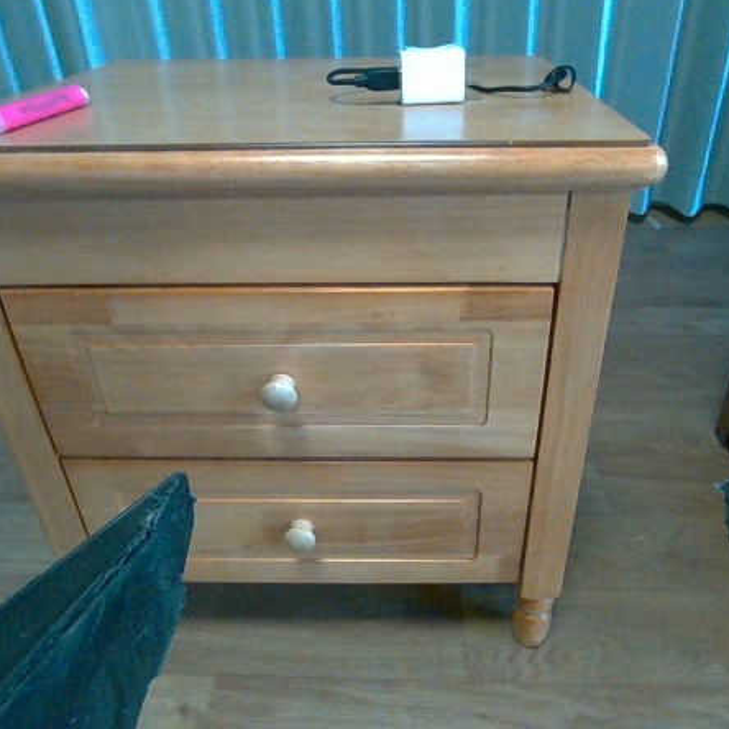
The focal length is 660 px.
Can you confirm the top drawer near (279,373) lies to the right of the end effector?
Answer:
No.
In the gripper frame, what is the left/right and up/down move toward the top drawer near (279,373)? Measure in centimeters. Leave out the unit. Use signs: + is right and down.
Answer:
(-9.0, 17.7)
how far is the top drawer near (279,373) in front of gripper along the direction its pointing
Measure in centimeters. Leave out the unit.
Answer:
30.8
